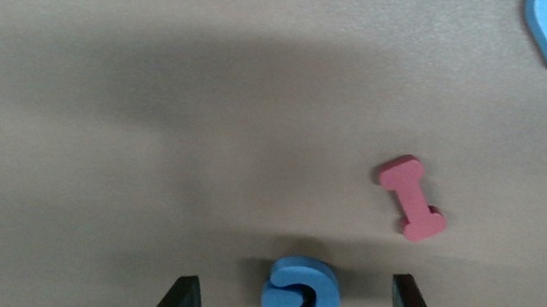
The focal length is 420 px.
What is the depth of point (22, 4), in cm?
14.7
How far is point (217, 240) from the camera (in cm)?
16.6
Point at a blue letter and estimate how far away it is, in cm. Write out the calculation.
Pixel: (299, 296)
Edge pixels: (261, 295), (340, 295)
Apparent size = 340 − 261 = 79 px
Physical size ≈ 3.1 cm
Depth = focal length × physical size ÷ apparent size = 420 × 3.1 ÷ 79 = 16.5 cm
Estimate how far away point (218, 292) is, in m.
0.171
